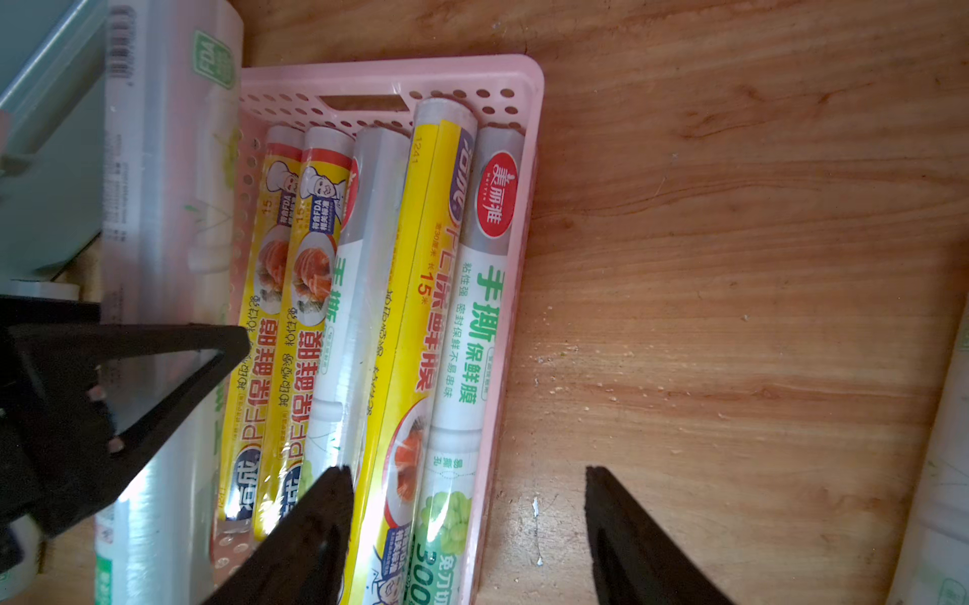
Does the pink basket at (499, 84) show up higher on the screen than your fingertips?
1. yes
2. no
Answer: 1.
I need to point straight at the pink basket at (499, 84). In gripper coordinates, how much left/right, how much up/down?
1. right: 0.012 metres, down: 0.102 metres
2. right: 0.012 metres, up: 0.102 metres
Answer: 2.
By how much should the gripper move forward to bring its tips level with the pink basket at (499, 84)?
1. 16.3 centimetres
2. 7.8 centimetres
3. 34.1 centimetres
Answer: 1.
